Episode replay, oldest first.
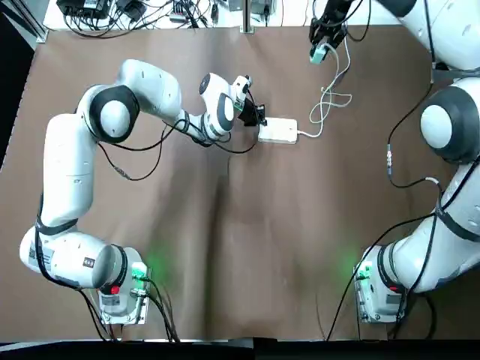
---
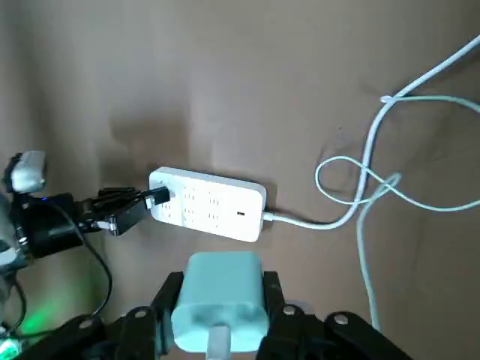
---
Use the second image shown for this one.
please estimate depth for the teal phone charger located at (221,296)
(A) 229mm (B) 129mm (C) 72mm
(B) 129mm
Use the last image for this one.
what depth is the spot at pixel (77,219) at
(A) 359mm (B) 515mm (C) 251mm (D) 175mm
(A) 359mm
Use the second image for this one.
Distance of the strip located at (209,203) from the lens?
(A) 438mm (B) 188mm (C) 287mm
(A) 438mm
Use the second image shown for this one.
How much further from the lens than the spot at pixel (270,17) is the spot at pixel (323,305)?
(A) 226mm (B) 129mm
(B) 129mm
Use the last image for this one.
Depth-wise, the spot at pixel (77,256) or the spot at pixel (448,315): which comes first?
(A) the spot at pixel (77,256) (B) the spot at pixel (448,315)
(B) the spot at pixel (448,315)
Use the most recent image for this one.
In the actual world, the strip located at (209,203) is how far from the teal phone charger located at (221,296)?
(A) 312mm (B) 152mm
(A) 312mm
